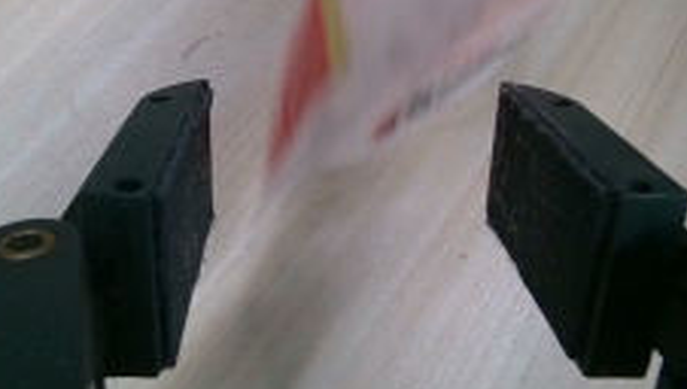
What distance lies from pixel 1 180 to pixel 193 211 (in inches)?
2.60

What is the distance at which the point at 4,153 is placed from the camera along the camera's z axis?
13.8cm

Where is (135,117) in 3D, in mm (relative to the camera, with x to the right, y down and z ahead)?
(-30, -11, 92)

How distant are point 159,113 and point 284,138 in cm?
6.2

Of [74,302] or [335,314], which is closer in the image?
[74,302]

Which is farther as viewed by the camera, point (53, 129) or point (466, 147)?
point (466, 147)

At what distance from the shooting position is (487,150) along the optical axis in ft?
0.550

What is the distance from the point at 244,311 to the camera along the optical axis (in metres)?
0.139

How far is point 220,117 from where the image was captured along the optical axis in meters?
0.153

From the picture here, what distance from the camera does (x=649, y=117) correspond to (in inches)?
7.27

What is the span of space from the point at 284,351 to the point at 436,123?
0.222ft

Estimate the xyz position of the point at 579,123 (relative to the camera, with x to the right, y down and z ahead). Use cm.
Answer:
(3.2, -1.0, 9.2)

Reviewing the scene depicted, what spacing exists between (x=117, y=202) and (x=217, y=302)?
0.222ft

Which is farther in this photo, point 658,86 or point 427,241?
point 658,86

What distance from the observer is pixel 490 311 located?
0.153 metres

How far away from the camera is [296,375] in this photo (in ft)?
0.452

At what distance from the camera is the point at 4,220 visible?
0.437ft

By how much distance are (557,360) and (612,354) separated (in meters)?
0.073

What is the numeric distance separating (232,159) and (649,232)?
95mm

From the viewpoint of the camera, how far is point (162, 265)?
78 millimetres

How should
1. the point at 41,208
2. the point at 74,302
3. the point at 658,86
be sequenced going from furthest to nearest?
1. the point at 658,86
2. the point at 41,208
3. the point at 74,302

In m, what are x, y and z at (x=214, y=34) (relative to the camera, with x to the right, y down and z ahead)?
(-0.032, -0.040, 0.160)

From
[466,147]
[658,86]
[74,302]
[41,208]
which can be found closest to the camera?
[74,302]
